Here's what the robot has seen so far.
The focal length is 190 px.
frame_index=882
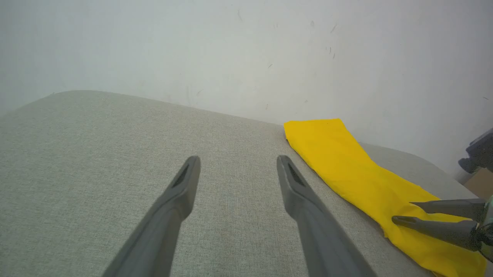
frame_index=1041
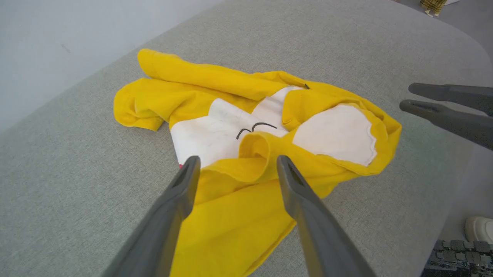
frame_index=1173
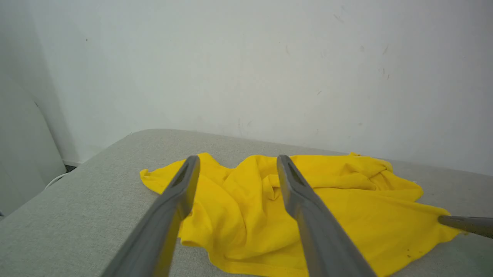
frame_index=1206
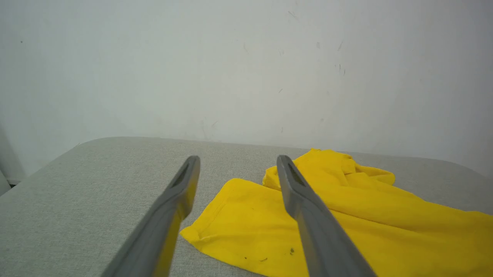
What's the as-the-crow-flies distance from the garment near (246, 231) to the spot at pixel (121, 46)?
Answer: The distance is about 571 millimetres.
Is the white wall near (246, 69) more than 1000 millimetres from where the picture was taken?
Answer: No
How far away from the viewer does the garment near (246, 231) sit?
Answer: The camera is 226 millimetres from the garment near (246, 231).
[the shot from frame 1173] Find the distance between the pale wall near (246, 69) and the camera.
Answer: The depth is 569 millimetres.
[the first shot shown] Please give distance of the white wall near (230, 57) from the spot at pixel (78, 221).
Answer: Roughly 501 millimetres.
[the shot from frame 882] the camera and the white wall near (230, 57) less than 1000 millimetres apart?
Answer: Yes
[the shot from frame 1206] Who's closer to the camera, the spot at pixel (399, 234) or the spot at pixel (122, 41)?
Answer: The spot at pixel (399, 234) is closer to the camera.
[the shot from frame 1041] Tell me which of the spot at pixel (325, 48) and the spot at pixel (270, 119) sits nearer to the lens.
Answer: It's the spot at pixel (270, 119).
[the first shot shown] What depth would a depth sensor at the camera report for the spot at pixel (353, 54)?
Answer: 556 millimetres or so.
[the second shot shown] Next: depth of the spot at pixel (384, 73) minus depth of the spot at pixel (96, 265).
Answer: The spot at pixel (384, 73) sits 105 millimetres further back.
